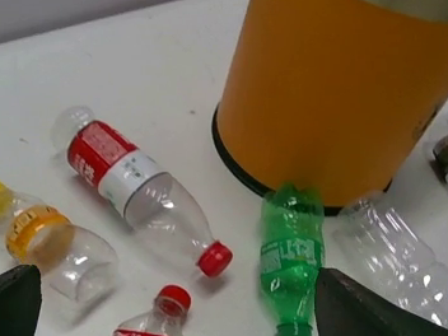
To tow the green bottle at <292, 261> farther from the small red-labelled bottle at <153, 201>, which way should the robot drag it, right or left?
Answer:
right
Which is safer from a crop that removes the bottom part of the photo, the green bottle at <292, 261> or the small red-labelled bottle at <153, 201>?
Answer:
the small red-labelled bottle
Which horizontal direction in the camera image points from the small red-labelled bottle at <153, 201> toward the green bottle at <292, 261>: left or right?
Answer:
right
